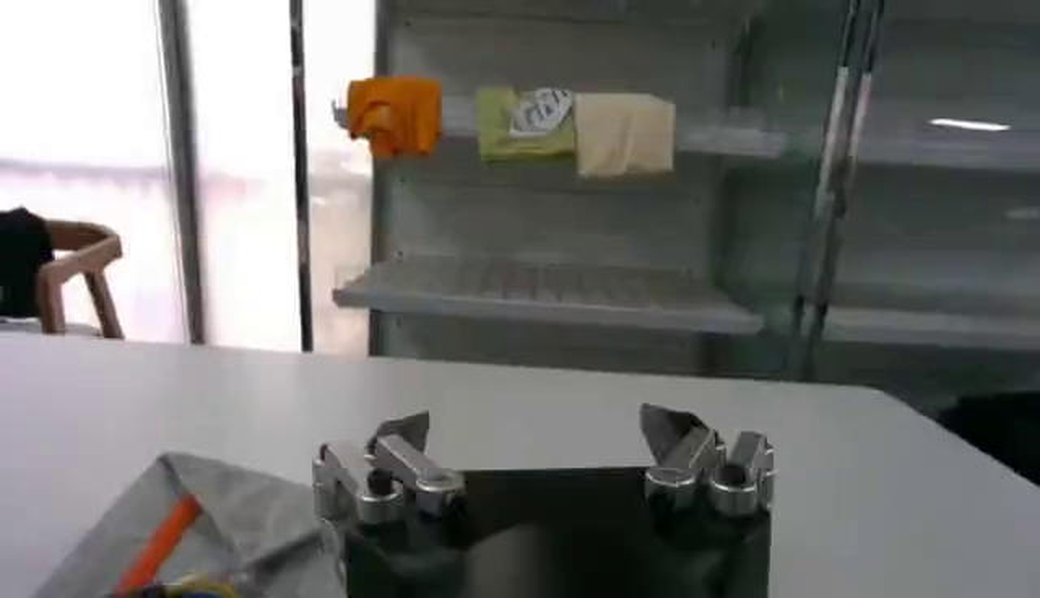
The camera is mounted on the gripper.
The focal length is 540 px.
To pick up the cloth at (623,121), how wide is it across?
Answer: 187 mm
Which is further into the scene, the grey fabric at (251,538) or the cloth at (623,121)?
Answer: the cloth
